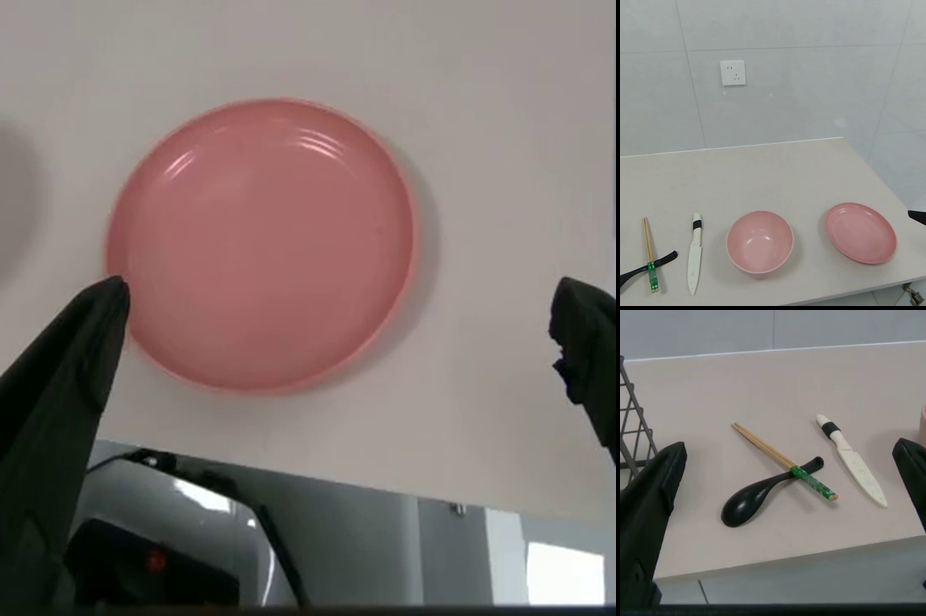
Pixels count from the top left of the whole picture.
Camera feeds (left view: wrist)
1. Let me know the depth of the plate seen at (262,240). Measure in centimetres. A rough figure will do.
about 32 centimetres
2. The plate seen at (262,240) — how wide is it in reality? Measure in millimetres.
about 171 millimetres
